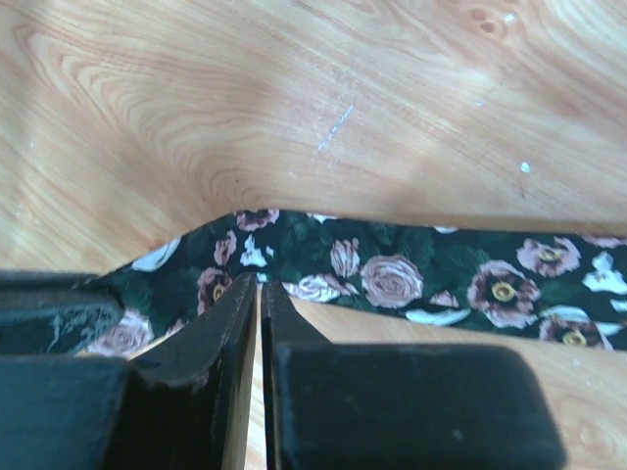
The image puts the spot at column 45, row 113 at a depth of 20.3 centimeters.
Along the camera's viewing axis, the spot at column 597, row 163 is 15.2 centimeters out.
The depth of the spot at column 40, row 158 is 21.1 centimeters.
